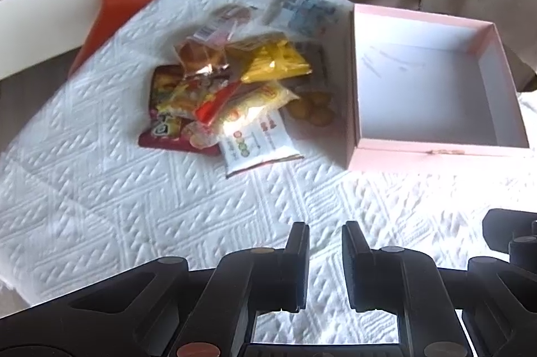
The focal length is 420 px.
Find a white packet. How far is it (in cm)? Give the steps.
Location: (262, 142)
Edge pixels: (221, 151), (287, 134)
Size in the image = sqrt((287 - 221)^2 + (151 - 134)^2) = 68 px
True size ≈ 7.3 cm
Distance = focal length * true size / size in the image = 420 * 7.3 / 68 = 45.1 cm
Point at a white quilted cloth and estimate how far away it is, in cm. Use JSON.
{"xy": [75, 206], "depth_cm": 38.7}
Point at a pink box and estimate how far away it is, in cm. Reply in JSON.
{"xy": [433, 102], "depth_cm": 52.1}
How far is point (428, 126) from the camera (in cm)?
50.2
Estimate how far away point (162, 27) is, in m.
0.534
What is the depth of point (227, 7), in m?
0.565
